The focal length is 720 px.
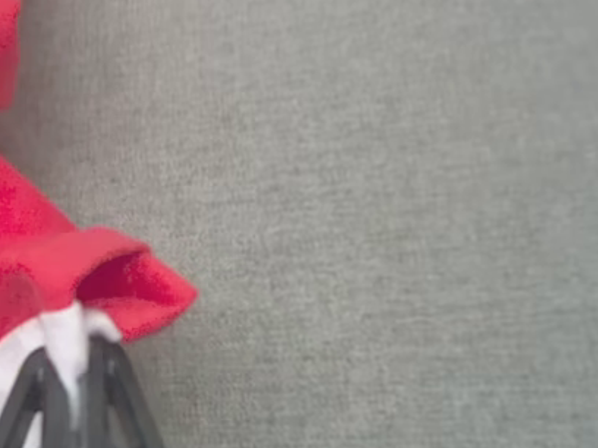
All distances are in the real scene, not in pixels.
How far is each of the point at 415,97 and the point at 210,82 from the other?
0.136 ft

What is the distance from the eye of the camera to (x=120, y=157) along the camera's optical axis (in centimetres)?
15.7

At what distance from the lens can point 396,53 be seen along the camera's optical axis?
0.533ft

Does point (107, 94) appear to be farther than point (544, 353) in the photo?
Yes

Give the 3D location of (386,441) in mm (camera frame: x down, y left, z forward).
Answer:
(36, -14, 130)

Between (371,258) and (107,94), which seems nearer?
(371,258)

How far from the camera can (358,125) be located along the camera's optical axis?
15.6 cm

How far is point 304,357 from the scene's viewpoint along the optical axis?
136 millimetres

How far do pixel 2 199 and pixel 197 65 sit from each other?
0.178 ft

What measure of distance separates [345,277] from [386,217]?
14mm

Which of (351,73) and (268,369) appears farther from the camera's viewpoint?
(351,73)

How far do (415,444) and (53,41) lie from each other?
0.122 metres

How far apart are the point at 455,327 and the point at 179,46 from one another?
85 mm

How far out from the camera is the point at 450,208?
0.146 metres

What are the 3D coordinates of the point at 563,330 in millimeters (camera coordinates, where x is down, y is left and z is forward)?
(17, -41, 135)

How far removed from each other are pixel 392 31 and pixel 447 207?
0.042m

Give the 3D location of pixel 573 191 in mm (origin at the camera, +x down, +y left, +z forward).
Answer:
(-6, -45, 145)

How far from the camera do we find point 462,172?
0.149 metres

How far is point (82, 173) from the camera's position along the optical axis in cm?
15.6

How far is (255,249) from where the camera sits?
145 millimetres

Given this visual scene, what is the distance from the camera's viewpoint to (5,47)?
0.445 feet
